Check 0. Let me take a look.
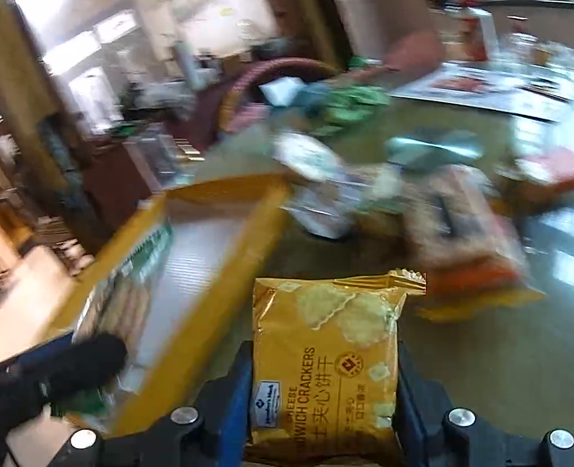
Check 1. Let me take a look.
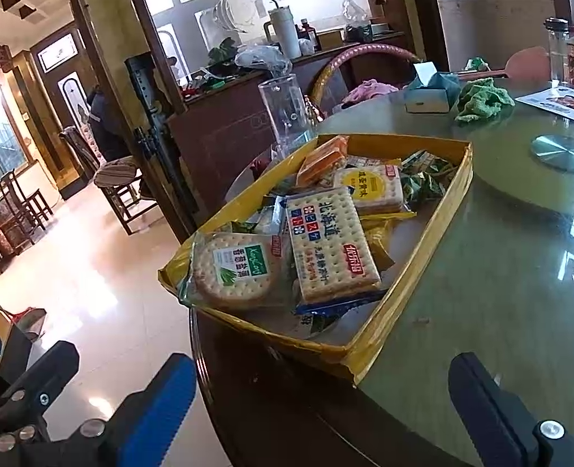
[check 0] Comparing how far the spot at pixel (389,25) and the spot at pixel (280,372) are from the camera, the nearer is the spot at pixel (280,372).
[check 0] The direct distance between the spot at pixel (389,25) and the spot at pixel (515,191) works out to 188.0 centimeters.
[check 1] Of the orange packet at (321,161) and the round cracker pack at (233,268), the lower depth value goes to the round cracker pack.
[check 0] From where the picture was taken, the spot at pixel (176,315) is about 31.5 centimeters away.
